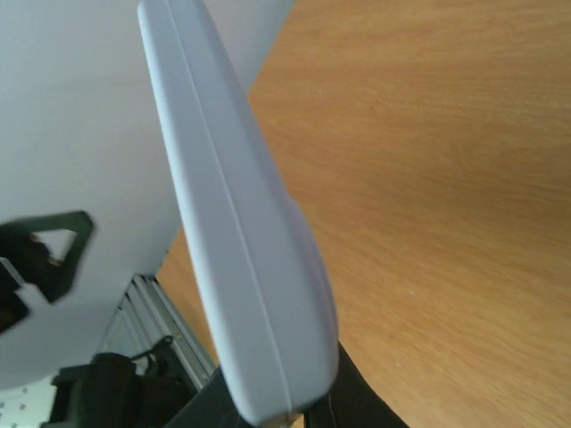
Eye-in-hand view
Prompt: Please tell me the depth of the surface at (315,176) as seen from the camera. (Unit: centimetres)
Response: 44.2 centimetres

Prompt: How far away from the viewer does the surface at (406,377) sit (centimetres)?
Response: 28.2 centimetres

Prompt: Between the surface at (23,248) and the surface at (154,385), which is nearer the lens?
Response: the surface at (23,248)

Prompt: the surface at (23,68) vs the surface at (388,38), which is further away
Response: the surface at (23,68)

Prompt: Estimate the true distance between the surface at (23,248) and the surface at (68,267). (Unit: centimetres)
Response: 3.4 centimetres

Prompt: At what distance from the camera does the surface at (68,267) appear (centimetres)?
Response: 23.0 centimetres

